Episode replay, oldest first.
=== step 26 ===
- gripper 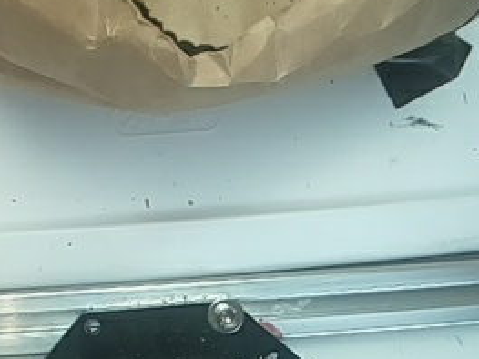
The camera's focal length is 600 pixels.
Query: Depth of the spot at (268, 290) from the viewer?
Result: ~28.8 cm
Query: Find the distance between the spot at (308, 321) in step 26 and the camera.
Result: ~29.2 cm
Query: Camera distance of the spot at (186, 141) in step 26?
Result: ~28.8 cm
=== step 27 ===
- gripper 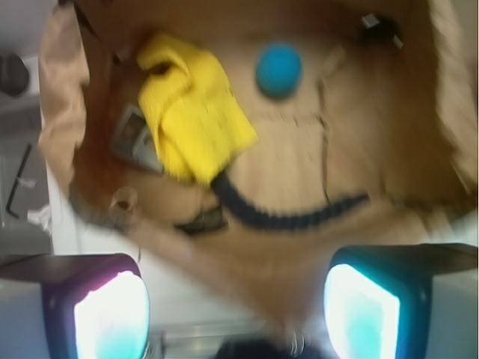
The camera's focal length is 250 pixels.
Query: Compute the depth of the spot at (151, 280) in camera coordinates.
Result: ~23.7 cm
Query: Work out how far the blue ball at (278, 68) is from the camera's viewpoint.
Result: ~22.1 cm
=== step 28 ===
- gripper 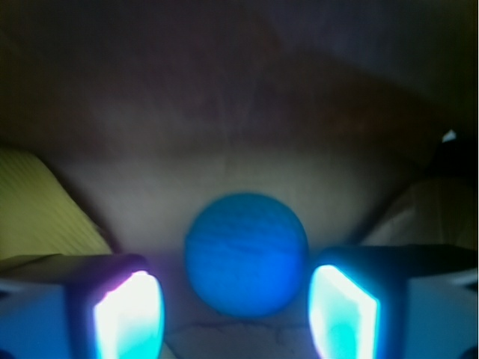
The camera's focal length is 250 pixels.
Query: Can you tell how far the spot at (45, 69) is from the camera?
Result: ~6.6 cm
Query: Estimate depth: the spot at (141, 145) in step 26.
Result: ~28.3 cm
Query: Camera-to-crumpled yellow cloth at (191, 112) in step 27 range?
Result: ~21.3 cm
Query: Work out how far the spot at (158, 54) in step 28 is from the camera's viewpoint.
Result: ~6.8 cm
